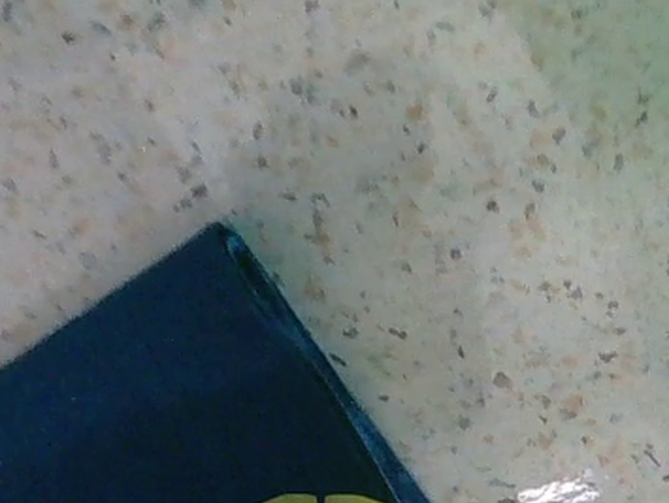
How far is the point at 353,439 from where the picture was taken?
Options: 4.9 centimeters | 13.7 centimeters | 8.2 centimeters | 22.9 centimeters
13.7 centimeters

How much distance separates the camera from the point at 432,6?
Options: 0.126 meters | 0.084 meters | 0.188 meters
0.126 meters

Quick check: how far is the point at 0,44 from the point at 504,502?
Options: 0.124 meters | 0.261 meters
0.124 meters

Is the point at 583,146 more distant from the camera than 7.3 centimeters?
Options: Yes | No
Yes

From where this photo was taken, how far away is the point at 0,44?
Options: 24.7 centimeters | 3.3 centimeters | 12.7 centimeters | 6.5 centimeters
12.7 centimeters

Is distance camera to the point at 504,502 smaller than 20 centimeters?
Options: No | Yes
Yes

